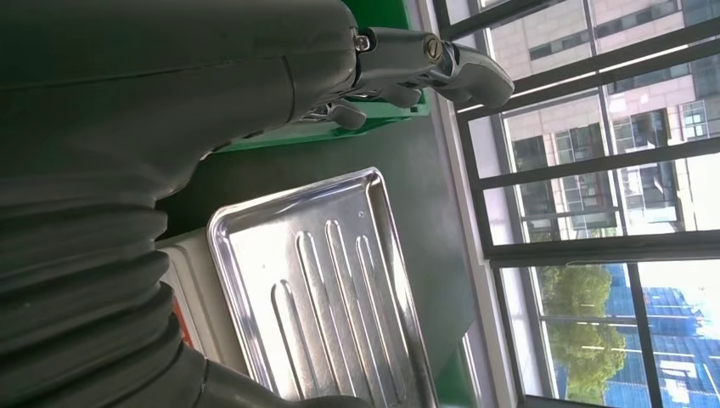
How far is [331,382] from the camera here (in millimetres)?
298

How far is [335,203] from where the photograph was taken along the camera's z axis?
32.5 centimetres

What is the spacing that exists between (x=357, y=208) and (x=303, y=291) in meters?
0.10

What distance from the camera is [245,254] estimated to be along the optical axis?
0.24 metres

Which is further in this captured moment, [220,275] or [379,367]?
[379,367]

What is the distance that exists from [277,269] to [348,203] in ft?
0.34

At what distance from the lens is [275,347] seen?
0.830ft

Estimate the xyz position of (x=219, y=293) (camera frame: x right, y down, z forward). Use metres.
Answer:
(-0.088, 0.057, 0.226)

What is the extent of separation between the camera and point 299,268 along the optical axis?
11.01 inches

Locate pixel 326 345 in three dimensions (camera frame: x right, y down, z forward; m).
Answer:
(-0.028, 0.117, 0.297)

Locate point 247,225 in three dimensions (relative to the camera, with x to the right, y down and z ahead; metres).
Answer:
(-0.075, 0.016, 0.243)

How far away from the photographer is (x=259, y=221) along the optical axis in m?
0.25

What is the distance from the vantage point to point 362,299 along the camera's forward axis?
345 millimetres

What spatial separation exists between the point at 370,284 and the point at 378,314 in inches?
1.27

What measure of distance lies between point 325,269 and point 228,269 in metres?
0.10

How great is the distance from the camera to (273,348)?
251 millimetres

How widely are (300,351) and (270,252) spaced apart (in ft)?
0.26

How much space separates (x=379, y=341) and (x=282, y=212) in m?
0.17

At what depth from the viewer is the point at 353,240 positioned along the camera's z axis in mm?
342
